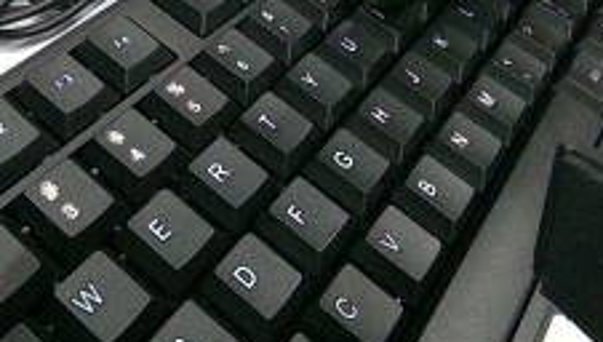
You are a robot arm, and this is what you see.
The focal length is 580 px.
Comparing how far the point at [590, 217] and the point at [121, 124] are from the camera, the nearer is the point at [590, 217].
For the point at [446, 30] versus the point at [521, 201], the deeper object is the point at [446, 30].
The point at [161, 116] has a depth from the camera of 0.131 m.
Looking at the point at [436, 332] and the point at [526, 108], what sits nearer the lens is the point at [436, 332].
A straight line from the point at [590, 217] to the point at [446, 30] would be 0.105 m long.
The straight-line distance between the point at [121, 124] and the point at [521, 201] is 0.097 m.
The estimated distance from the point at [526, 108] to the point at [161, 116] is 0.102 m.
